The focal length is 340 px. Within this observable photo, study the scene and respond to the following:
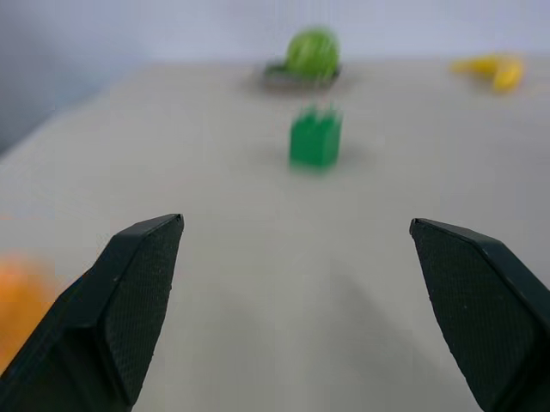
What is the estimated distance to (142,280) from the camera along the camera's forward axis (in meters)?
0.071

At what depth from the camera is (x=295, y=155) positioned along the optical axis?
27.6 cm

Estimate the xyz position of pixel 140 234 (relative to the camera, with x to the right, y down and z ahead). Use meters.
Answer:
(-0.030, 0.006, 0.076)

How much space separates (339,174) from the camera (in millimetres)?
253

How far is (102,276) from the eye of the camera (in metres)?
0.064

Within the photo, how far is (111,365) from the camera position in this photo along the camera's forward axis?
0.061 metres

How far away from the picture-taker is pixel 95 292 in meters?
0.062

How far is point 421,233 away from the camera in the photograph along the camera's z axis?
99 mm

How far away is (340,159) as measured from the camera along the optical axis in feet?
0.894

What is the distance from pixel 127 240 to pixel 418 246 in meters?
0.079

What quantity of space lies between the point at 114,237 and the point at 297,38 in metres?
0.531

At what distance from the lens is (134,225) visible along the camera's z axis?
86 mm

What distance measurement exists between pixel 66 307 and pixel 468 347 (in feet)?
0.270

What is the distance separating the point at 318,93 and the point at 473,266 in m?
0.401

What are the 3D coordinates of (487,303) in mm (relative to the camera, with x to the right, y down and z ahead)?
(44, 20, 69)

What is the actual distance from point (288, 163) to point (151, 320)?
20.9 cm

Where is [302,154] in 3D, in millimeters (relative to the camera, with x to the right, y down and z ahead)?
(22, -43, 272)
